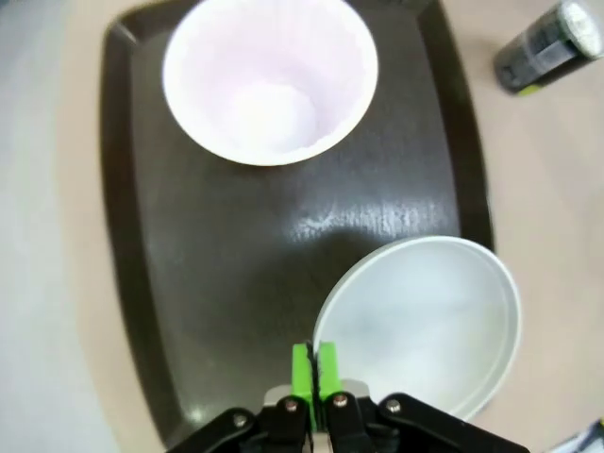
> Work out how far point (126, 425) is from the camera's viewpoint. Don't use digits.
twenty-five centimetres
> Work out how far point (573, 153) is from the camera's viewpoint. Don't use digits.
twenty-six centimetres
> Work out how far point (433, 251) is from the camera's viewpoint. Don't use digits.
fifteen centimetres
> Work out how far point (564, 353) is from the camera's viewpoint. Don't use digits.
twenty-seven centimetres
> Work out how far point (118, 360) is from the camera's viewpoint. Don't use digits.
twenty-five centimetres
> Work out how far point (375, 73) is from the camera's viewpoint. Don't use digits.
fourteen centimetres
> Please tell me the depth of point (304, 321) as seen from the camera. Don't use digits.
twenty-five centimetres
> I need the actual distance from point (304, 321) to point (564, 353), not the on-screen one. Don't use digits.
twenty-nine centimetres
